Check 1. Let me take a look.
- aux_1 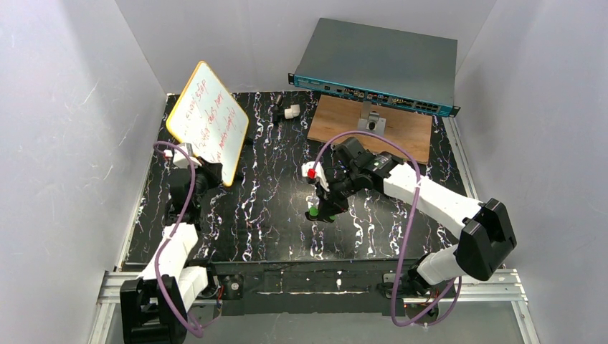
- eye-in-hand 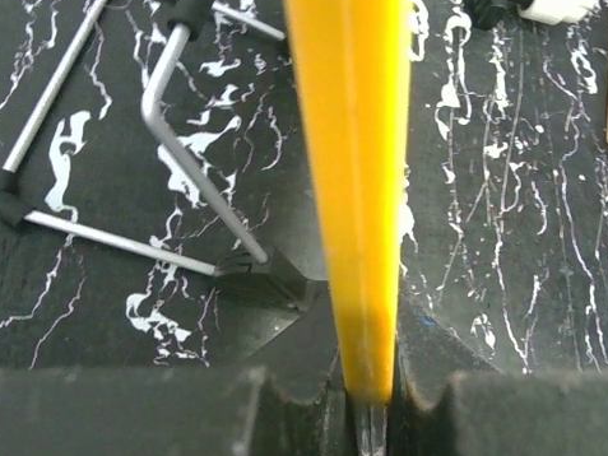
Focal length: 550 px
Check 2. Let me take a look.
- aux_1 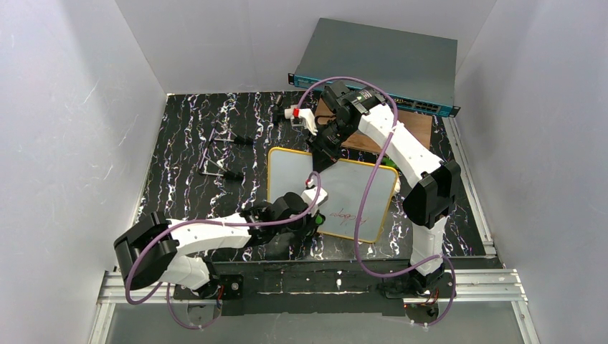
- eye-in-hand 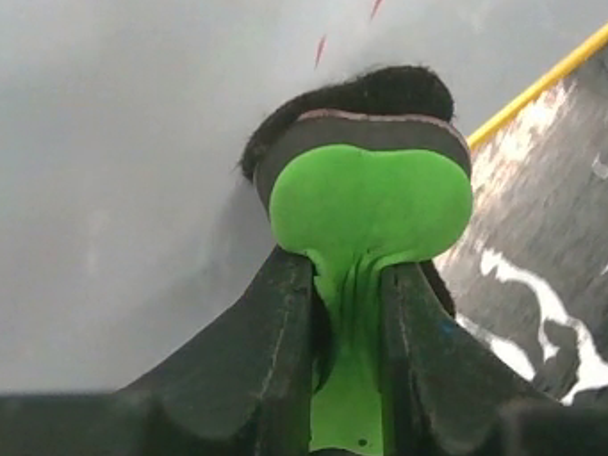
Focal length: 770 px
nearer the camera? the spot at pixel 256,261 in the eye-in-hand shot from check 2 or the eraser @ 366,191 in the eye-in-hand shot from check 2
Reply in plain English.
Looks like the eraser @ 366,191 in the eye-in-hand shot from check 2.
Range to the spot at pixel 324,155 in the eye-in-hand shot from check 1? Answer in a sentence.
It's roughly 4.9 cm from the lens.
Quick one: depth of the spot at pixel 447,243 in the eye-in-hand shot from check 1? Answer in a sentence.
It's roughly 32.6 cm from the lens.
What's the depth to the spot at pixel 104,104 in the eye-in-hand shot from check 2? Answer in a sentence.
I'd estimate 19.8 cm.
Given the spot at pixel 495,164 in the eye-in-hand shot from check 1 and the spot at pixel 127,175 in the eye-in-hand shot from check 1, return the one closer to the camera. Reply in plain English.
Going with the spot at pixel 127,175 in the eye-in-hand shot from check 1.
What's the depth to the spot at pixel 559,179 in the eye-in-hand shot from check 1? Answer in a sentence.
I'd say 38.0 cm.
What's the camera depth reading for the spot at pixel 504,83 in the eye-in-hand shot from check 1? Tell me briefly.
Around 39.4 cm.
